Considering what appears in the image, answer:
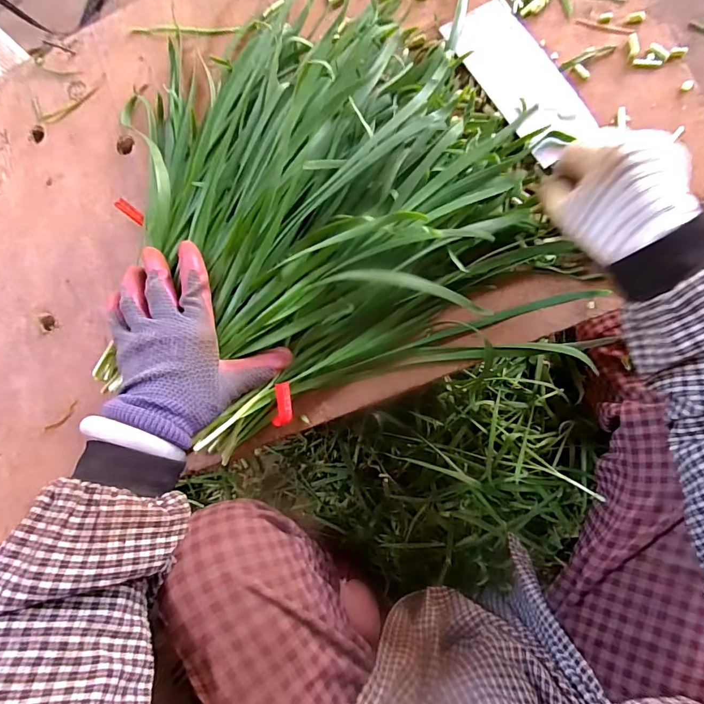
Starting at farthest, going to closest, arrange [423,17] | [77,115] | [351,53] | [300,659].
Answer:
[77,115]
[423,17]
[351,53]
[300,659]

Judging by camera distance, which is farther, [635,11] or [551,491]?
[551,491]

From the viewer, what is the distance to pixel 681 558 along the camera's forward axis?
328 mm

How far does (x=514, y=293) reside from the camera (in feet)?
1.18

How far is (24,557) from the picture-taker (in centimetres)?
25.2

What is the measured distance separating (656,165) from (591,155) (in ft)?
0.13

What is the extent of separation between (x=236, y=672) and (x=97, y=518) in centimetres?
15.2

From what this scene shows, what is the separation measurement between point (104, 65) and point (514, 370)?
617 mm

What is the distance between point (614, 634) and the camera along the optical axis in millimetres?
345

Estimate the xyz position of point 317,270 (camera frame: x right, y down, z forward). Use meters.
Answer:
(-0.027, -0.068, 0.347)

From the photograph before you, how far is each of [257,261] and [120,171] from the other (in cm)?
24.1

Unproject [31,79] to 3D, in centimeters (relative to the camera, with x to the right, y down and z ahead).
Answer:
(-36.2, -30.9, 50.3)

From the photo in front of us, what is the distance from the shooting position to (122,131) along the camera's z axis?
0.46 metres

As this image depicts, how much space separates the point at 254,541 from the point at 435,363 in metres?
0.21

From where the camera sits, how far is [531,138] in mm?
360

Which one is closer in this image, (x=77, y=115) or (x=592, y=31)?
(x=592, y=31)

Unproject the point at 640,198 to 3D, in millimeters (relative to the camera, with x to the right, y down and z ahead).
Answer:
(192, -101, 256)

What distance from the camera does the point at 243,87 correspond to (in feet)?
1.28

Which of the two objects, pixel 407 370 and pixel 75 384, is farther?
pixel 75 384

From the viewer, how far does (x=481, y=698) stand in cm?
31.3

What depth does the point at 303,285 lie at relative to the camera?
34.9 centimetres

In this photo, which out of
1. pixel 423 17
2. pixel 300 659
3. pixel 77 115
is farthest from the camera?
pixel 77 115

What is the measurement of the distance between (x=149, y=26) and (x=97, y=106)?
0.348 feet
